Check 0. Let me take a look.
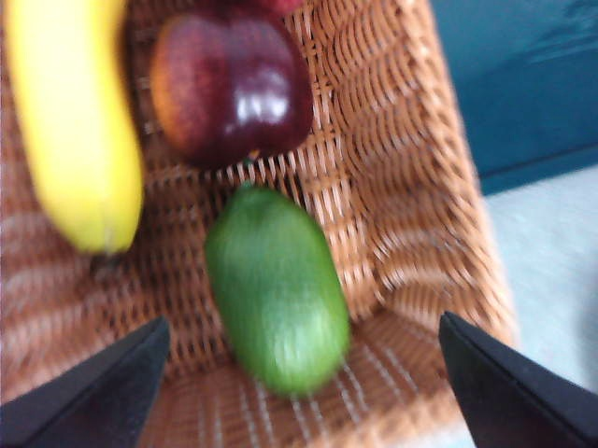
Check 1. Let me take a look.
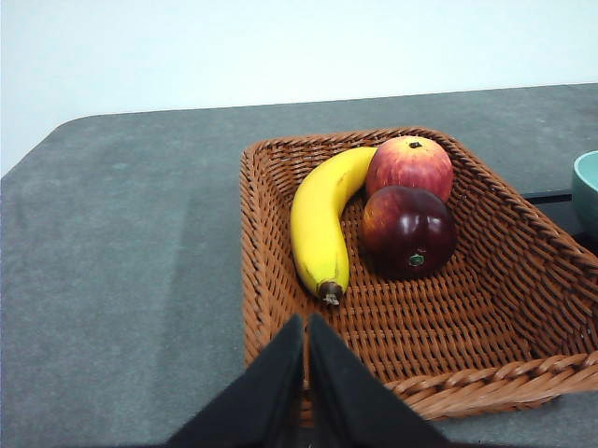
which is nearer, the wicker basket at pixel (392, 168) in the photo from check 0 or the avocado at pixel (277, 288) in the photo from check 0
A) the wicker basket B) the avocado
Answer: B
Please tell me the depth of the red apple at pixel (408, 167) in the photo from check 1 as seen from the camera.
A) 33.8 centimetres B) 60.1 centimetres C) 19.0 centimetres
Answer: A
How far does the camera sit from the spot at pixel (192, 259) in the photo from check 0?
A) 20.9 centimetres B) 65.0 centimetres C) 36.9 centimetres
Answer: A
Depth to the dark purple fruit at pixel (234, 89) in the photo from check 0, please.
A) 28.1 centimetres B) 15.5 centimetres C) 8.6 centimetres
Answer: B
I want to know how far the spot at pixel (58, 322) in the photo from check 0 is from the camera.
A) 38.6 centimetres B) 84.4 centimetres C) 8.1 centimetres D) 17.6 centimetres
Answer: D
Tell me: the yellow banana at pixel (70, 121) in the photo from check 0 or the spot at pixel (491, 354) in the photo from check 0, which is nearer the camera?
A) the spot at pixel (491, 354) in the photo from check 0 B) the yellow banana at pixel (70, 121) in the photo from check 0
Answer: A
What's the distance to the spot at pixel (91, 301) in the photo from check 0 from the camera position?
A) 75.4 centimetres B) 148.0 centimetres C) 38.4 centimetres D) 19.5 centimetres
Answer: D
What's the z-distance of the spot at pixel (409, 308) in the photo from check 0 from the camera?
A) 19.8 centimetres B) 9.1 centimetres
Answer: A
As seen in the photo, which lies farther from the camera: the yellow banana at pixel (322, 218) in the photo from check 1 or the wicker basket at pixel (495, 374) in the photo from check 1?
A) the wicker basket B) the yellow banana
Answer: B
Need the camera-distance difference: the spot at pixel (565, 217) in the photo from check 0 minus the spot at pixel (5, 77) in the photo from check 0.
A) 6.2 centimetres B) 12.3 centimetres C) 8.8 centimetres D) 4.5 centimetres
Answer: A
